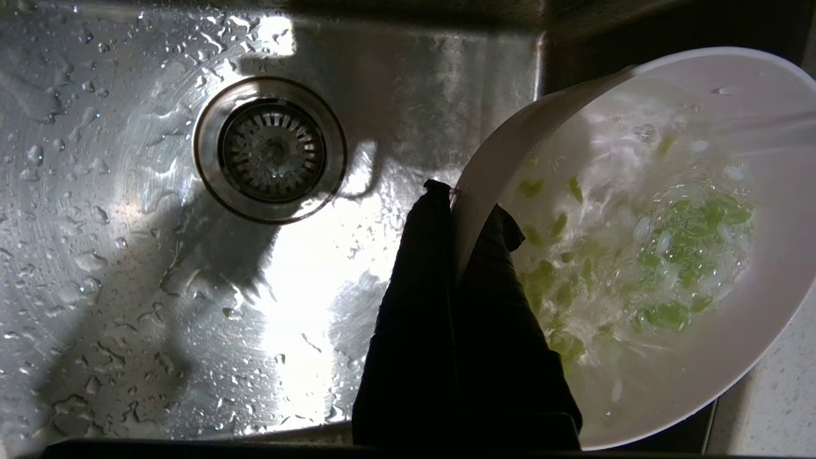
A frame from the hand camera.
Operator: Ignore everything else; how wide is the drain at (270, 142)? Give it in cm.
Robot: 11.3
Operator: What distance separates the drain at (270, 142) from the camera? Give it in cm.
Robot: 32.5
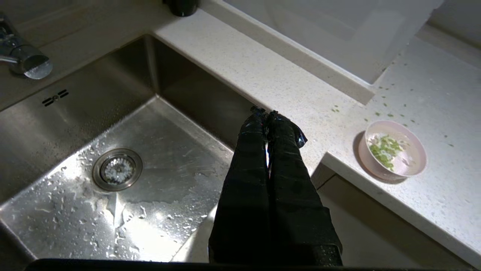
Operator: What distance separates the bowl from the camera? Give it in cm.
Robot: 45.4
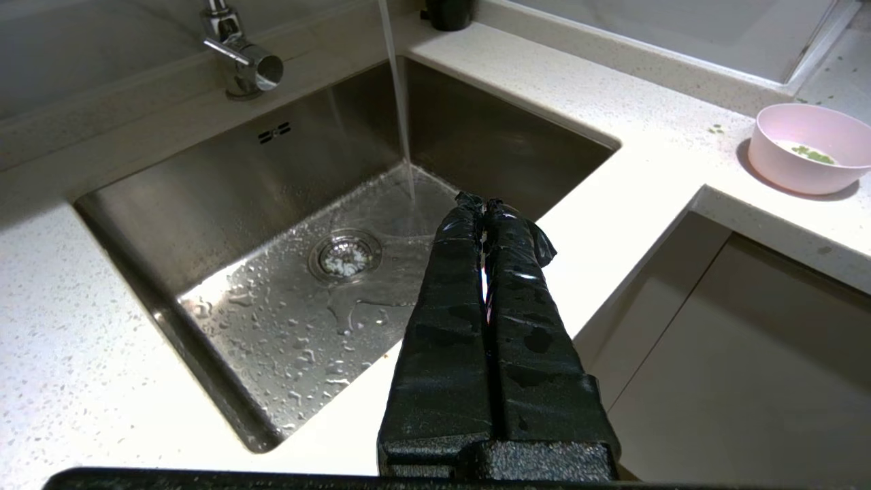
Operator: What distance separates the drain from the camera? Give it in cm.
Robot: 70.2
